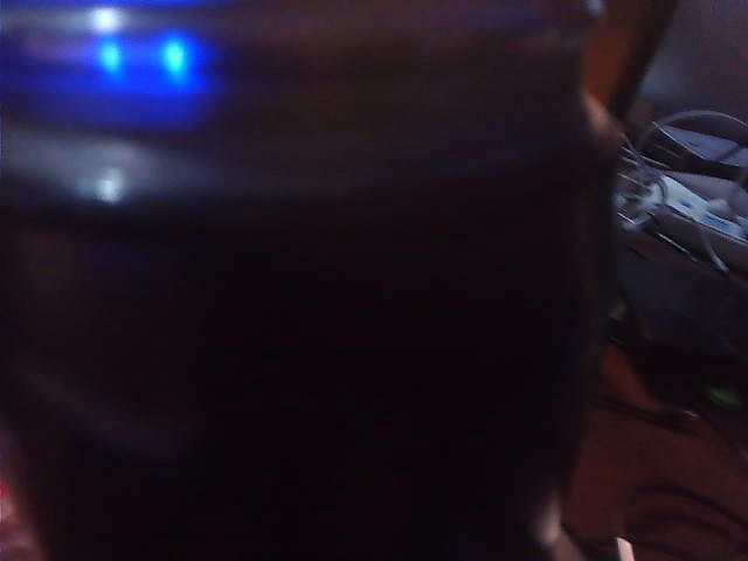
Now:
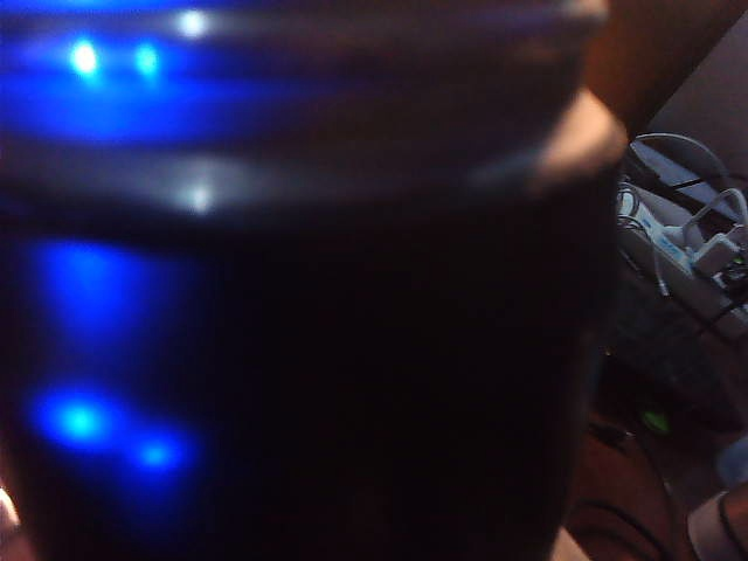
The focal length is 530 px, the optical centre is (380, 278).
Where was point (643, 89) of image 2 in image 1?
[614, 80]
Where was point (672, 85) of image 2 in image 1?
[640, 69]
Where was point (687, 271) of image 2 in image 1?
[742, 241]
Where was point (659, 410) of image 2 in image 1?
[726, 386]
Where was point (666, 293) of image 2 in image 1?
[724, 269]
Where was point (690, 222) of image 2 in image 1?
[734, 191]
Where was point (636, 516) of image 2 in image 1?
[714, 496]
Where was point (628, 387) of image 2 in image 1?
[684, 369]
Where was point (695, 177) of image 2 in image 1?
[736, 145]
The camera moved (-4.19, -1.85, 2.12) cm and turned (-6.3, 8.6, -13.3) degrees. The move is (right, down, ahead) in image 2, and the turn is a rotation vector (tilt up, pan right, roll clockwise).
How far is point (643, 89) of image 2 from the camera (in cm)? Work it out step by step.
In image 1: (614, 80)
Lens distortion: small
Corrected for the turn = (614, 80) rotated by (6.3, -8.6, 13.3) degrees = (576, 75)
Parallax in x = 576 − 643 = -67 px
Pixels from centre = 576 − 380 = 196 px
Depth = (focal length × move right − pixels from centre × move ahead) / parallax = (530 × (-4.19) − 196 × 2.12) / (-67) = (-2220.7 − 415.52) / (-67) = -2636.22 / (-67) = 39.3 cm
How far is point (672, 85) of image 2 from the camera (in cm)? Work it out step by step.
In image 1: (640, 69)
Lens distortion: small
Corrected for the turn = (640, 69) rotated by (6.3, -8.6, 13.3) degrees = (602, 72)
Parallax in x = 602 − 672 = -70 px
Pixels from centre = 602 − 380 = 222 px
Depth = (focal length × move right − pixels from centre × move ahead) / parallax = (530 × (-4.19) − 222 × 2.12) / (-70) = (-2220.7 − 470.64) / (-70) = -2691.34 / (-70) = 38.4 cm
